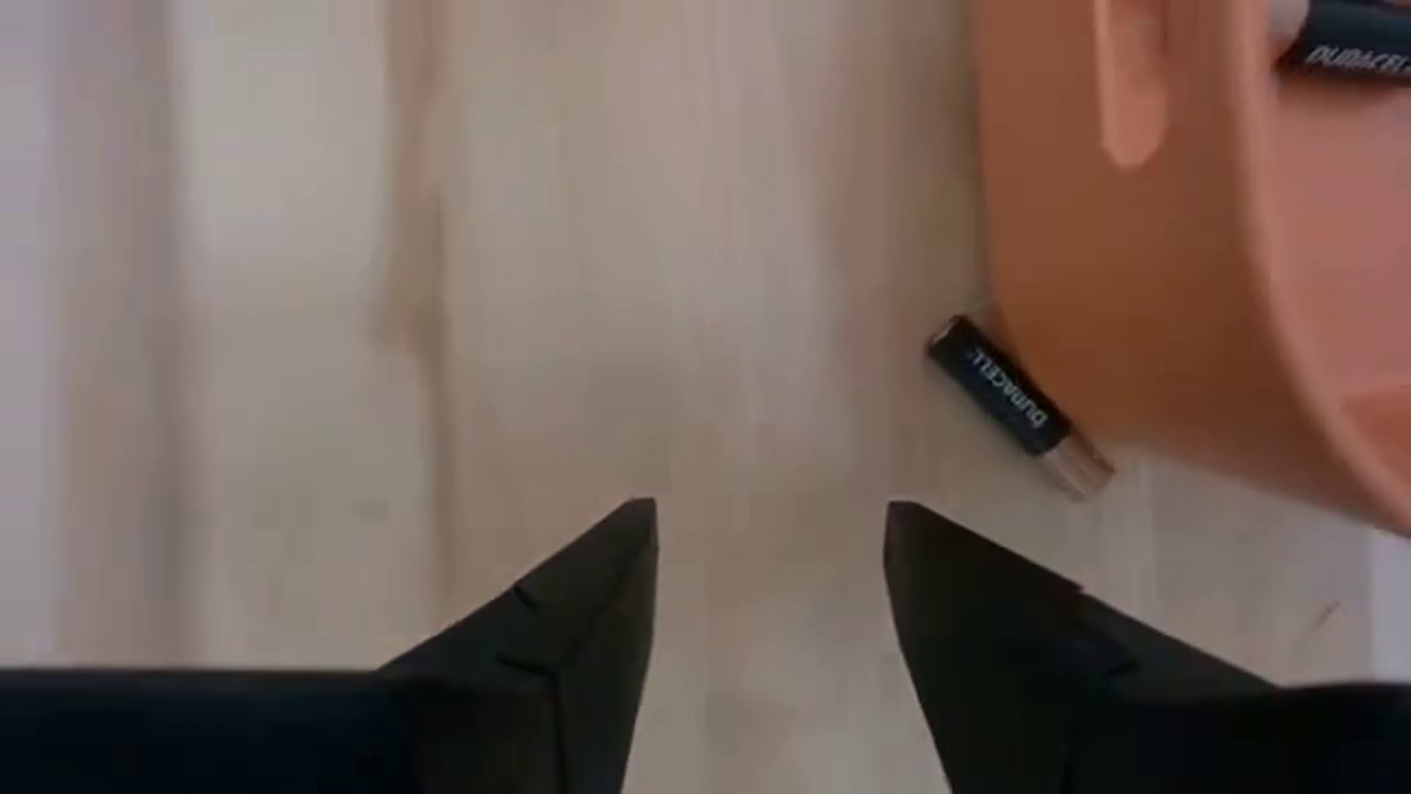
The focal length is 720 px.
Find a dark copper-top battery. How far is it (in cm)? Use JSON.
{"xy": [973, 360], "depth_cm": 13.4}
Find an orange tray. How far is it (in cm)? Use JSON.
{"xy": [1266, 309], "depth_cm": 7.3}
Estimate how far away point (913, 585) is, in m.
0.10
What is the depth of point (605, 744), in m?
0.07
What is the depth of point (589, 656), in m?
0.07
